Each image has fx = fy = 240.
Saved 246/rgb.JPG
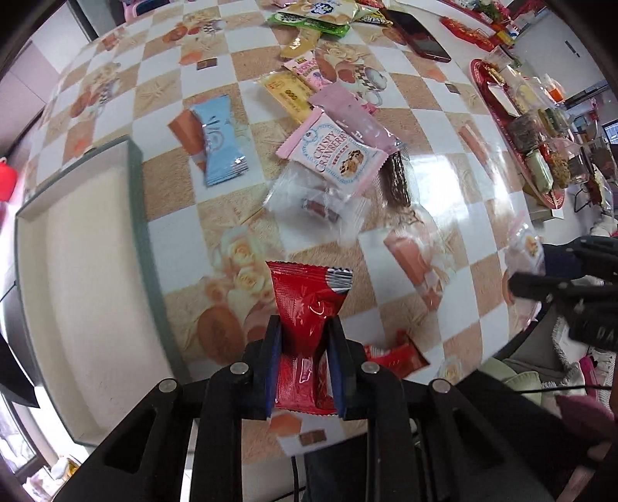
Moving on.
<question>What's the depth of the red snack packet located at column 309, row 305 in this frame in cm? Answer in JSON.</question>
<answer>{"value_cm": 10.7}</answer>
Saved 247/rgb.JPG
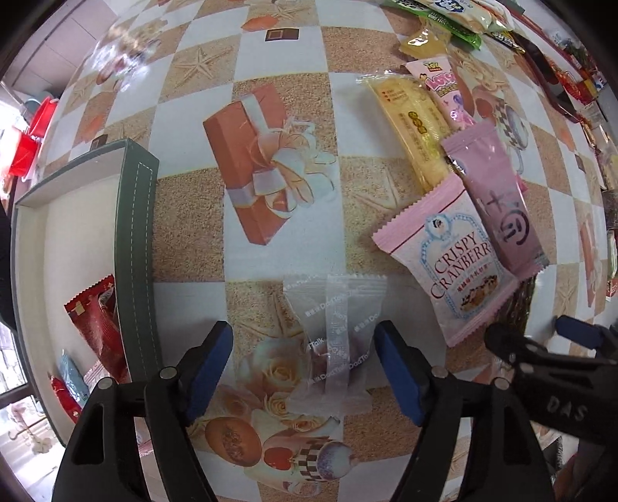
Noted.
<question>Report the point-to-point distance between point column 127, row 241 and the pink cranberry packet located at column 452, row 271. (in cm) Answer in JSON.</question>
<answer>{"value_cm": 16.3}</answer>
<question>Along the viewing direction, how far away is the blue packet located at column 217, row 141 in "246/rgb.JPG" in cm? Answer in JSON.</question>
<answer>{"value_cm": 17.8}</answer>
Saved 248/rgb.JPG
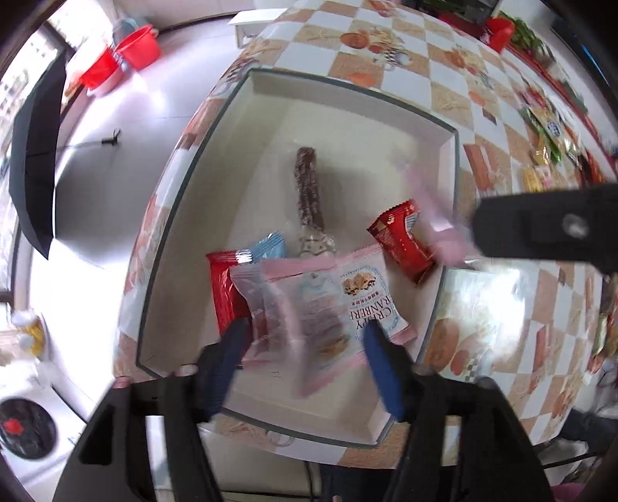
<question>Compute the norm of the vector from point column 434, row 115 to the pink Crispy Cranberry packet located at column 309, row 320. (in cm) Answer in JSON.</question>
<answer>{"value_cm": 25.4}</answer>
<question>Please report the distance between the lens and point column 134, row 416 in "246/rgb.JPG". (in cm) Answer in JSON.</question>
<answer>{"value_cm": 4.9}</answer>
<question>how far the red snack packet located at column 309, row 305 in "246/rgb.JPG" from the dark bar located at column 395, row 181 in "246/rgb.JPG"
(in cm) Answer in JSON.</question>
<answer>{"value_cm": 16.0}</answer>
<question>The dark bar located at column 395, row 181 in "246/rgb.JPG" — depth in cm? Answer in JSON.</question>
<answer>{"value_cm": 20.3}</answer>
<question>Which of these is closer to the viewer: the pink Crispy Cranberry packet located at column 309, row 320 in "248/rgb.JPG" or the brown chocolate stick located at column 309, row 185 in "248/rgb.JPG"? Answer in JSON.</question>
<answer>{"value": "pink Crispy Cranberry packet"}</answer>
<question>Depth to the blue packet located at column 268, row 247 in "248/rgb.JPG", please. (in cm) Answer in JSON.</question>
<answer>{"value_cm": 17.4}</answer>
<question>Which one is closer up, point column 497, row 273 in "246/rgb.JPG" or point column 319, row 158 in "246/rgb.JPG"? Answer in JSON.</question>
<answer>{"value": "point column 319, row 158 in \"246/rgb.JPG\""}</answer>
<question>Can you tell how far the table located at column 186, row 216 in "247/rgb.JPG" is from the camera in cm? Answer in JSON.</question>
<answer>{"value_cm": 12.2}</answer>
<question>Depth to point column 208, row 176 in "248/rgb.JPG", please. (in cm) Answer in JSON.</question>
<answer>{"value_cm": 18.3}</answer>
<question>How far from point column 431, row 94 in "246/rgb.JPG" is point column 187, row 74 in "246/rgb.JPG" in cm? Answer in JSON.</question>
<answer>{"value_cm": 31.2}</answer>
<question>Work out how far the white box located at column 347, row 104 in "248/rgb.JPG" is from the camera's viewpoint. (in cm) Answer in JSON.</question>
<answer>{"value_cm": 18.7}</answer>
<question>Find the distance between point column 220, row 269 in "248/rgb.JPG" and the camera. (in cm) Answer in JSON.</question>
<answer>{"value_cm": 16.8}</answer>
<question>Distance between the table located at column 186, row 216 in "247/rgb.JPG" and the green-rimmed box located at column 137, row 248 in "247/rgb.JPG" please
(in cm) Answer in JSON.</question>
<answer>{"value_cm": 3.4}</answer>
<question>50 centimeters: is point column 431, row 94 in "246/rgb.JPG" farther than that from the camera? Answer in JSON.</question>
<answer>{"value": false}</answer>
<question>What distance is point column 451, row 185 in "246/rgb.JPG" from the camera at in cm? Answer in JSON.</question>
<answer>{"value_cm": 22.0}</answer>
